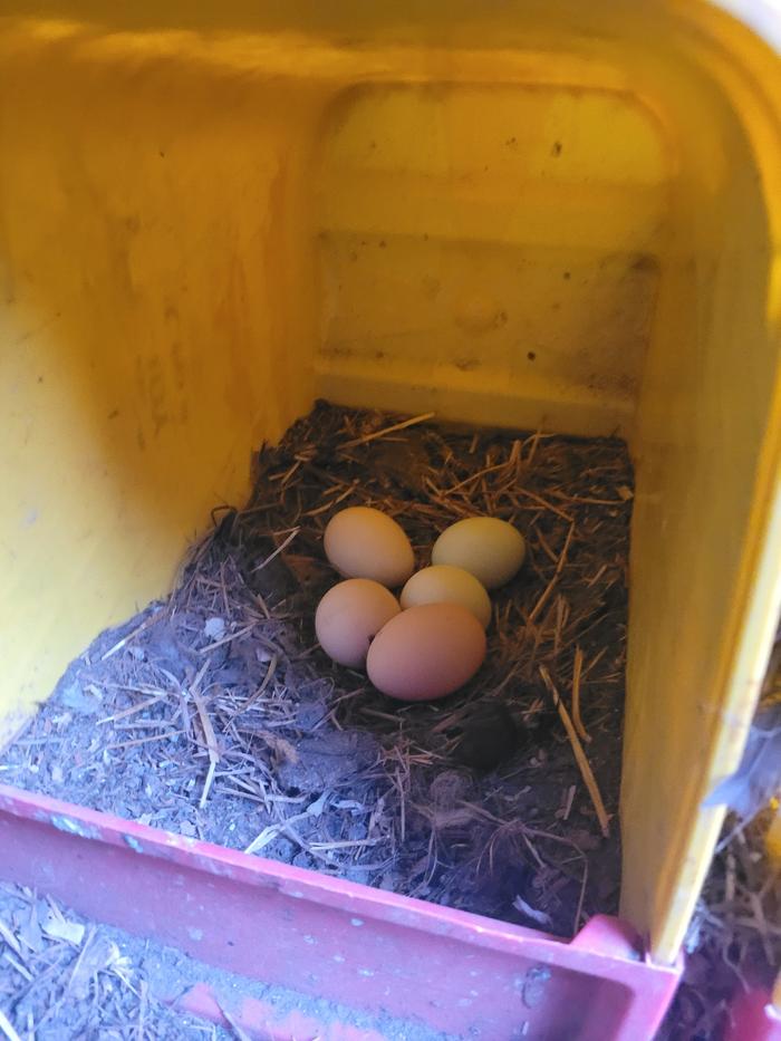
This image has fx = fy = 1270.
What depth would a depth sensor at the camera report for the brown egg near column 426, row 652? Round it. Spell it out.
Sixty-one centimetres.
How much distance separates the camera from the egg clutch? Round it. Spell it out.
Sixty-four centimetres.
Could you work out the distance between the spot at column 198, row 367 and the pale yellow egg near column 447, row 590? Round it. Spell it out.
Eighteen centimetres.
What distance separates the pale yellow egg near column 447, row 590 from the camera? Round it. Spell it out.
Sixty-five centimetres.
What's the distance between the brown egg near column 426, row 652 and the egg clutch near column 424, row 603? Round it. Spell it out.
Four centimetres.
